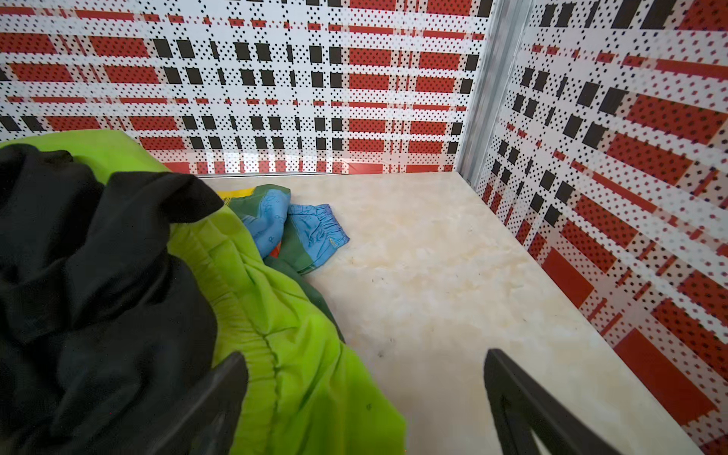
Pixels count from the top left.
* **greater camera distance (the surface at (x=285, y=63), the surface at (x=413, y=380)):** surface at (x=285, y=63)
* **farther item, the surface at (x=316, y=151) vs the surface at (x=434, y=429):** surface at (x=316, y=151)
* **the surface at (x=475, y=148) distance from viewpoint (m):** 0.474
